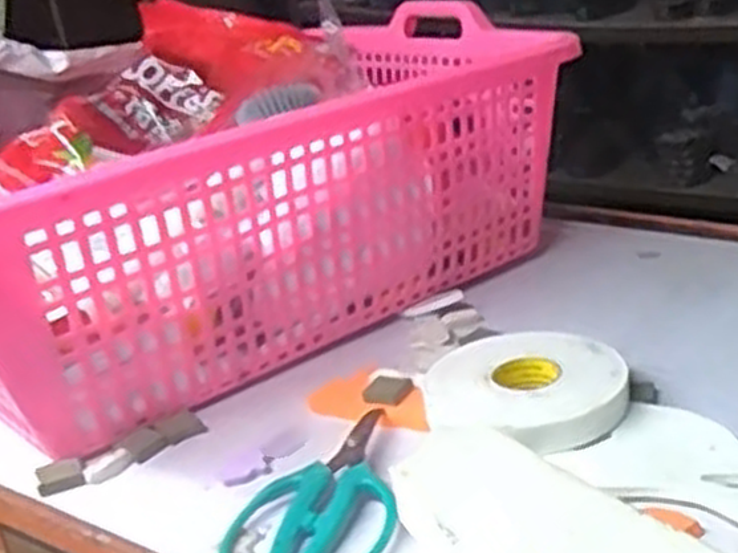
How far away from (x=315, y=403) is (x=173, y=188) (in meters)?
0.159

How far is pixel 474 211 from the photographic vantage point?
0.759m

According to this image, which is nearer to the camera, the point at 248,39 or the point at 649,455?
the point at 649,455

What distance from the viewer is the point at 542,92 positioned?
769 mm

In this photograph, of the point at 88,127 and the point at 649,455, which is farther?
the point at 88,127

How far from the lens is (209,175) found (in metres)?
0.600

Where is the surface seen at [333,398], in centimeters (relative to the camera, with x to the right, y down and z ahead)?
(-2.1, 8.0, 63.9)

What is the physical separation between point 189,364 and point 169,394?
0.076ft

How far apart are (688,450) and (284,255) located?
0.291 m

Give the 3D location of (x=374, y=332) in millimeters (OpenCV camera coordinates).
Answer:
(7, 42, 732)

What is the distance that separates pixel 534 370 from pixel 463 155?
0.207 metres

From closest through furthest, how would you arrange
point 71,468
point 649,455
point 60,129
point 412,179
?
point 649,455 → point 71,468 → point 412,179 → point 60,129

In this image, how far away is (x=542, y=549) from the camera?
1.336ft

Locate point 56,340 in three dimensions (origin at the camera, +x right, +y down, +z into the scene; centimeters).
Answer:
(-16.8, 3.8, 57.6)

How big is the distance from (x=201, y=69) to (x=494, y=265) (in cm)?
27.2

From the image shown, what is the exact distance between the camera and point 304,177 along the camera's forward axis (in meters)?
0.645

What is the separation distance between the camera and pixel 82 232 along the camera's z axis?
0.563 metres

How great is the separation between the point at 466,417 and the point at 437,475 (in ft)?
0.225

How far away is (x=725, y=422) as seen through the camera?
541 mm

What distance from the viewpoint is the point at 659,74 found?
2637 mm

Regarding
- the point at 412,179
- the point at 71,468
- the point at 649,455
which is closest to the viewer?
the point at 649,455

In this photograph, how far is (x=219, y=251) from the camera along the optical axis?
0.623 m
